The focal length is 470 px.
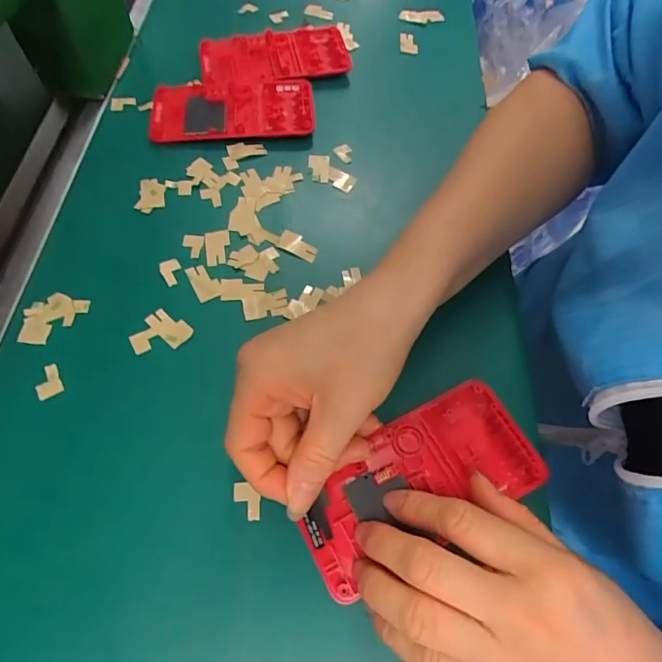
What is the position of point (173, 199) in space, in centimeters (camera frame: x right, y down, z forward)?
(-11.0, -9.2, 32.7)

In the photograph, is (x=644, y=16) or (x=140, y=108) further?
(x=140, y=108)

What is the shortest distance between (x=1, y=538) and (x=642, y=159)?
1.182ft

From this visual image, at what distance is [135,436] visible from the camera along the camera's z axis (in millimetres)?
256

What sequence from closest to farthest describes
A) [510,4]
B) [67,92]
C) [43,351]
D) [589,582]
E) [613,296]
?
1. [589,582]
2. [613,296]
3. [43,351]
4. [67,92]
5. [510,4]

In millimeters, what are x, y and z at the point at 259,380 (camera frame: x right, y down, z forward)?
(-31, 21, 201)

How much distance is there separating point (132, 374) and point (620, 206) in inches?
10.92

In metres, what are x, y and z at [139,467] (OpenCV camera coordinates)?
(-0.103, 0.073, 0.253)

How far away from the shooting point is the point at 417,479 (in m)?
0.234

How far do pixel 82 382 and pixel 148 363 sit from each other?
0.119 feet

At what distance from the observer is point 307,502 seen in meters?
0.208

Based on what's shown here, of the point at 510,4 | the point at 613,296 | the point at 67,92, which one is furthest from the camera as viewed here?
the point at 510,4

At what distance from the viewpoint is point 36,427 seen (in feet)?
0.811

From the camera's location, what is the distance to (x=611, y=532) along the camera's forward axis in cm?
24.7

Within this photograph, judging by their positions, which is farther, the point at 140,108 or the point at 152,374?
the point at 140,108

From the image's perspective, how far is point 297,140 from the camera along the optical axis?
356 mm

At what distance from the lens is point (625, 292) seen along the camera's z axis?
218 millimetres

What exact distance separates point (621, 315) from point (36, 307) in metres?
0.313

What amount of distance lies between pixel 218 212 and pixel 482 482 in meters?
0.235

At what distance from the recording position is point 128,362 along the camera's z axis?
26.7cm

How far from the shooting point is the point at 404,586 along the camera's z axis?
0.594ft

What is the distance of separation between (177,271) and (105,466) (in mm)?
122

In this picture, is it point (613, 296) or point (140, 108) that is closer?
point (613, 296)
